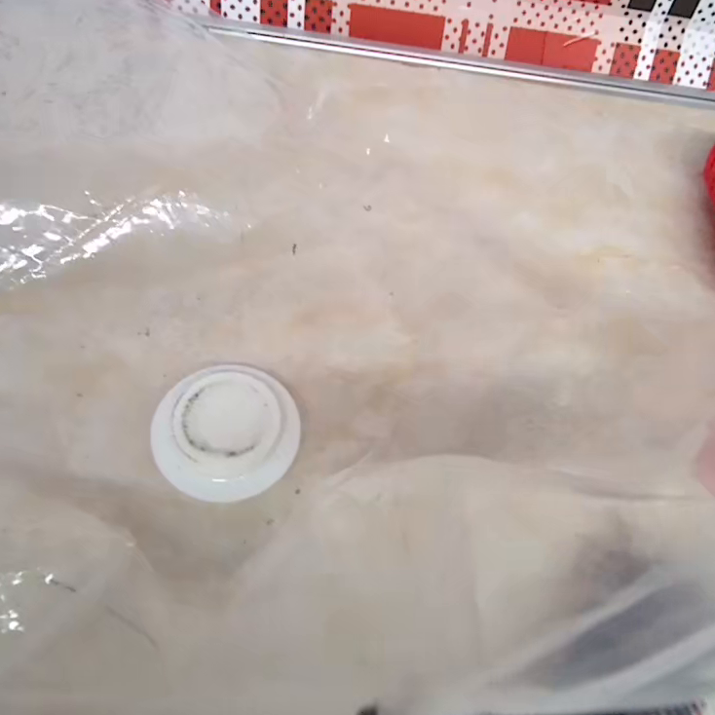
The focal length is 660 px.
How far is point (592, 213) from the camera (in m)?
0.363
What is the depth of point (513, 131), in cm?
39.5
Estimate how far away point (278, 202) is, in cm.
33.0
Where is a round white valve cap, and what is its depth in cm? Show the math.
Position in the image: (224, 428)
Edge pixels: (151, 433), (299, 433)
Span in the image = 299 - 151 = 148 px
Real span ≈ 5.6 cm
Distance from the camera = focal length × real span / span in the image = 660 × 5.6 / 148 = 25.0 cm
